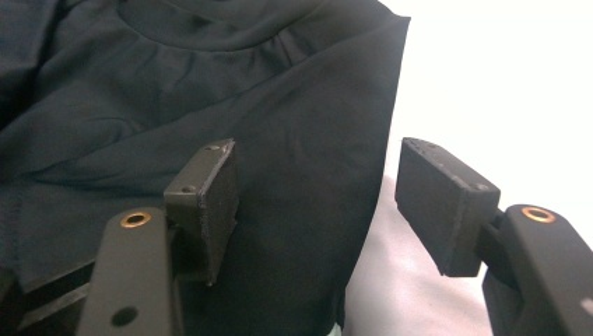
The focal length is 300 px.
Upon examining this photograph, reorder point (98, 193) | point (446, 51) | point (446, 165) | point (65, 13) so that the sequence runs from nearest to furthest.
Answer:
point (446, 165), point (98, 193), point (446, 51), point (65, 13)

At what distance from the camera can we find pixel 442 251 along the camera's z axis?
0.266 ft

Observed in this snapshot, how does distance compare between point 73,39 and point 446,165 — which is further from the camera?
point 73,39

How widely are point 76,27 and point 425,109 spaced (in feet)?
0.60

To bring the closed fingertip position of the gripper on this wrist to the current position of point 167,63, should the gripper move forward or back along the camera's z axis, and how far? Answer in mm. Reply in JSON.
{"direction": "forward", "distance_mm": 32}

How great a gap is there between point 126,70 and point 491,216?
0.16 metres

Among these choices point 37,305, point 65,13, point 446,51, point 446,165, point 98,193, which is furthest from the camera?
point 65,13

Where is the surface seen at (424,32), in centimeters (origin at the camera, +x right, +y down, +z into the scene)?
(6.2, -6.5, 14.5)

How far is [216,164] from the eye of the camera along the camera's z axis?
0.09 m

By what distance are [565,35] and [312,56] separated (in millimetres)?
112

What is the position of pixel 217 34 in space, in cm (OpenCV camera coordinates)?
(-3.8, -6.7, 14.9)

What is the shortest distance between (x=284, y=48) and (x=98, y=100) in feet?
0.30

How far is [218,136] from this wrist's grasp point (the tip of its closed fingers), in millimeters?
46

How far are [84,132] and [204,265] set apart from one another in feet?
0.30

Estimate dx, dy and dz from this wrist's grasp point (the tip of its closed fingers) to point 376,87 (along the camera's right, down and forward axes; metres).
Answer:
(0.022, -0.039, 0.002)

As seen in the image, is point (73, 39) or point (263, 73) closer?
point (263, 73)

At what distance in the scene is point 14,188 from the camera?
0.11 meters

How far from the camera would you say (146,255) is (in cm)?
6.1

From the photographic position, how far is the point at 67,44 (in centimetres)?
15.7

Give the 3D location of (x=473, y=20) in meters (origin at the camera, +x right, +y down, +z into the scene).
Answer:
(0.085, -0.071, 0.143)

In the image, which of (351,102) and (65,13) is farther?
(65,13)

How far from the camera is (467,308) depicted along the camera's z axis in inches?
3.82

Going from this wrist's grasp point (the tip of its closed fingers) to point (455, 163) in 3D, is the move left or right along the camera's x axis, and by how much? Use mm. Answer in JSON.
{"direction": "right", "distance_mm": 36}

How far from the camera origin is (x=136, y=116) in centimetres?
13.5

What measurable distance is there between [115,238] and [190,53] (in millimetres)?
107

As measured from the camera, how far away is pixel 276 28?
144 mm

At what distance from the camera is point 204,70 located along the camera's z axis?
0.457 feet
